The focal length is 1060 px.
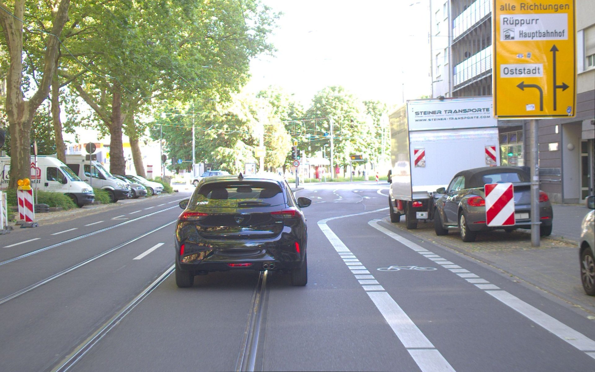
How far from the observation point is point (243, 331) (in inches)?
401

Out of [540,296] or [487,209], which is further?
[487,209]

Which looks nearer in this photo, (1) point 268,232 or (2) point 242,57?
(1) point 268,232

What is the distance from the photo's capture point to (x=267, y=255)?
12565 mm

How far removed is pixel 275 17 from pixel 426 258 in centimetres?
5994

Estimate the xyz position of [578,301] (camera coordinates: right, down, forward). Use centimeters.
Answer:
(320, 134, 1199)

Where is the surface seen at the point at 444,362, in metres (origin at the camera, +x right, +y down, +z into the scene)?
(1.19, 1.42, 8.46)

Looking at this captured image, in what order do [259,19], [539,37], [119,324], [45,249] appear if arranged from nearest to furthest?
[119,324] → [539,37] → [45,249] → [259,19]

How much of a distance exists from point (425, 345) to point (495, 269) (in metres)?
6.80

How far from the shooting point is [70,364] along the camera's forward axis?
27.8 ft

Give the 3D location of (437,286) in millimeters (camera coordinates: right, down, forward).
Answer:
(1818, 1330, 13571)

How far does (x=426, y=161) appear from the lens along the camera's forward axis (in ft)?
82.5

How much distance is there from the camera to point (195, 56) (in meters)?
68.4

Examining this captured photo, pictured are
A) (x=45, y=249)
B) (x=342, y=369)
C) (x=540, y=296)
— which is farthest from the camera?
(x=45, y=249)

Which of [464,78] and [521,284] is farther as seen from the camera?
[464,78]

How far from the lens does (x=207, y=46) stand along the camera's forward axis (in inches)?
2683

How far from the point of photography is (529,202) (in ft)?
68.2

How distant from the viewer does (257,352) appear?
9.16 m

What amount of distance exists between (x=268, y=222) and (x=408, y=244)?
29.2ft

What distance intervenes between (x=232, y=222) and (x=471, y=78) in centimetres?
4970

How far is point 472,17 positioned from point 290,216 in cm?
4895

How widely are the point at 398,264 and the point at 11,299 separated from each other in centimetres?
636

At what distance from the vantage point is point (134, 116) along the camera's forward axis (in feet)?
238
